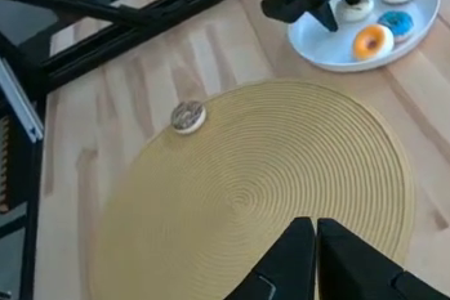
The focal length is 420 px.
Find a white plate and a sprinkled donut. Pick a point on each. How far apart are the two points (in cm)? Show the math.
White plate: at (322, 46), depth ~ 55.2 cm
Sprinkled donut: at (374, 43), depth ~ 49.8 cm
Offset in the image plane ~ 5.7 cm
Depth offset = 55.2 - 49.8 = 5.4 cm
Straight-line distance = sqrt(offset in the image plane**2 + depth offset**2) = sqrt(5.7**2 + 5.4**2) = 7.9 cm
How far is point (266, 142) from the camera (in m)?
0.499
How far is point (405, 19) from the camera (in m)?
0.513
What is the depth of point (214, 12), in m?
0.696
